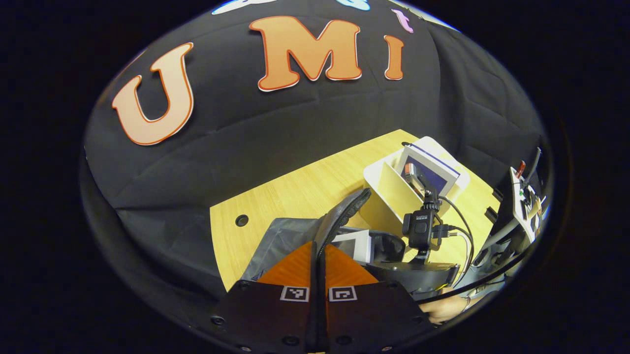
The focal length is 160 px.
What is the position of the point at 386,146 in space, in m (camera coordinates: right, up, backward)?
(0.383, 0.206, -0.752)

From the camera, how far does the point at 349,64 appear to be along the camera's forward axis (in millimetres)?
398

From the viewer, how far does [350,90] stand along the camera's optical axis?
19.69 inches

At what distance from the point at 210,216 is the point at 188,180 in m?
0.217

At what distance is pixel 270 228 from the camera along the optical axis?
0.461 m

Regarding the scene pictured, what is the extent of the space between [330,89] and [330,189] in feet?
1.374

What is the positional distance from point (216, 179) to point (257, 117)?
30.1cm

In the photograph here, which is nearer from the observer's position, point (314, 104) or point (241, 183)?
point (314, 104)

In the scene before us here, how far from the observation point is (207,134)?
373 millimetres

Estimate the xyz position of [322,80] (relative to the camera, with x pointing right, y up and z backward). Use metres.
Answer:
(0.030, 0.374, -0.419)

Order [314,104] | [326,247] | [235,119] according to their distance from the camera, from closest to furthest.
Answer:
[326,247] < [235,119] < [314,104]

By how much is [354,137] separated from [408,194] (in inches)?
18.08

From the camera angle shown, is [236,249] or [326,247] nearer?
[326,247]

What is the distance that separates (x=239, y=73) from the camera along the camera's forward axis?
0.280m

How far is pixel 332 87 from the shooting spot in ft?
1.496

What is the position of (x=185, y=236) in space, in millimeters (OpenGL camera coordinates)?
(-675, -333, -570)

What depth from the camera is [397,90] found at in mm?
595

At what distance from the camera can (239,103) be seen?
356mm

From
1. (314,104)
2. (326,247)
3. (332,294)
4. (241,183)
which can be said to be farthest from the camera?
(241,183)

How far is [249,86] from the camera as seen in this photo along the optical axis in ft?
1.074

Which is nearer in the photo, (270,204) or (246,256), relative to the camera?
(246,256)

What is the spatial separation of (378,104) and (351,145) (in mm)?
274

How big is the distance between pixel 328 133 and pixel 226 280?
2.419 feet
